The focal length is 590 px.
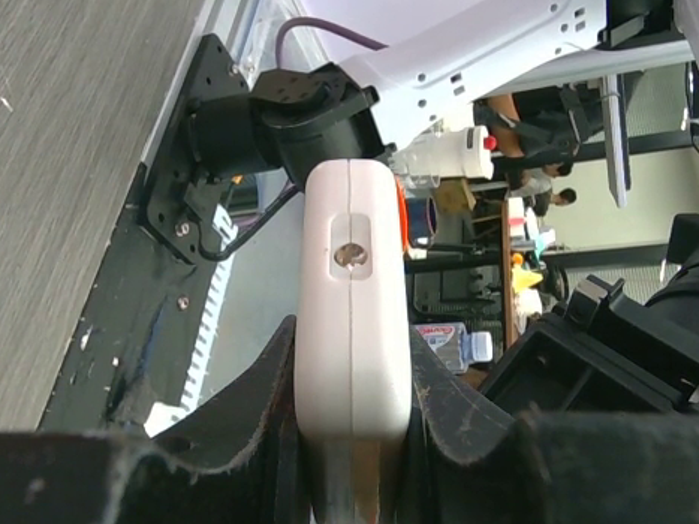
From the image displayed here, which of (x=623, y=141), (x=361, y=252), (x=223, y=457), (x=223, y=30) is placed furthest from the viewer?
(x=623, y=141)

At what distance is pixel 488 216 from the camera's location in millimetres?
4963

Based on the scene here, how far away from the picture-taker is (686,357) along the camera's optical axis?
0.173 meters

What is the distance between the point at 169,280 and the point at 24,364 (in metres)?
0.131

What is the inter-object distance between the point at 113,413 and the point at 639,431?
37.7 cm

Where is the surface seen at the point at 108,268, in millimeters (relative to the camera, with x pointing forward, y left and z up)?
(373, 152, -4)

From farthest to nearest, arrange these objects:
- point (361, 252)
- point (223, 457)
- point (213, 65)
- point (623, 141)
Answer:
1. point (623, 141)
2. point (213, 65)
3. point (361, 252)
4. point (223, 457)

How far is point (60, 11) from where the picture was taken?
0.354m

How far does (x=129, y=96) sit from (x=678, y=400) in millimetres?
377

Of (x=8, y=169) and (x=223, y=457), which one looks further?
(x=8, y=169)

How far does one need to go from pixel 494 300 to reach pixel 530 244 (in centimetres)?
55.1

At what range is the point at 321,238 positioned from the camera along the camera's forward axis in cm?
9.6

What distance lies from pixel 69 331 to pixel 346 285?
301mm

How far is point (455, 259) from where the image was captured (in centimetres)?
344.7

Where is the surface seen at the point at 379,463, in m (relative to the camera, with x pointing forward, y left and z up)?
(0.088, -0.005, -0.030)

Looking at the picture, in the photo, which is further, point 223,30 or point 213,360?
point 223,30

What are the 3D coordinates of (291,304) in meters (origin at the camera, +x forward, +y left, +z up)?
(0.616, 0.060, -0.044)

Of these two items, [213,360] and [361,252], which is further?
[213,360]

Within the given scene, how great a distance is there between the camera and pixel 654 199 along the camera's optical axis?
4614 millimetres

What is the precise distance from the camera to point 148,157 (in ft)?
1.375

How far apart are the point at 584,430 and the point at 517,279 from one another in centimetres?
292.5

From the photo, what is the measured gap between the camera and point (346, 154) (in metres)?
0.412

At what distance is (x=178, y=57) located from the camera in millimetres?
465
